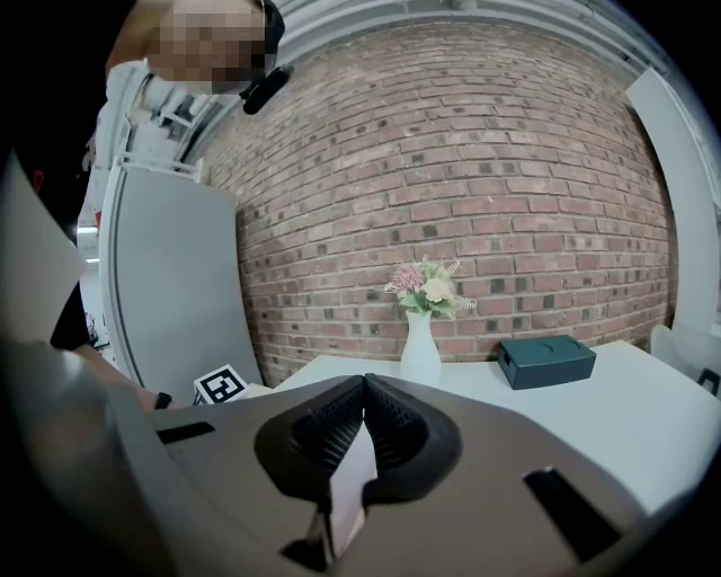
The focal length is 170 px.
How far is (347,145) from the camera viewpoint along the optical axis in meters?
0.52

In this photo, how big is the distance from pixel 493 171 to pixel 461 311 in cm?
44.6

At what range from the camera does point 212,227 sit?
552mm

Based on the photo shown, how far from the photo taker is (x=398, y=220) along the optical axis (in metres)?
0.50

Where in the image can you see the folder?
[349,484]

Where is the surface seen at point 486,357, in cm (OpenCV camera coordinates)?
(39.4, 22.4, 45.5)

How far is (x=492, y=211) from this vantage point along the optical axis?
40.1cm

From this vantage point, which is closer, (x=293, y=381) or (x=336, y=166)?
(x=293, y=381)

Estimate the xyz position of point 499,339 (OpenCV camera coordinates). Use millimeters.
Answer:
(423, 161, 434)

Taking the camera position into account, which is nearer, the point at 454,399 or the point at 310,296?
the point at 454,399

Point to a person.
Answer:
(212, 45)

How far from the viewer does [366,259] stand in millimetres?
547

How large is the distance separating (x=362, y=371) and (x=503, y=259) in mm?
552

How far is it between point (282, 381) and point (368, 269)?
29.38 inches

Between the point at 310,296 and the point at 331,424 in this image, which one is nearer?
the point at 331,424

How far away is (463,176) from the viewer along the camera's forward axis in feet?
1.36

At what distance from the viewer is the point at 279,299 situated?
2.291 ft

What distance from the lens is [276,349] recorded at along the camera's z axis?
754 millimetres

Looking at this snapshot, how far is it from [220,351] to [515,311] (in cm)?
108.9
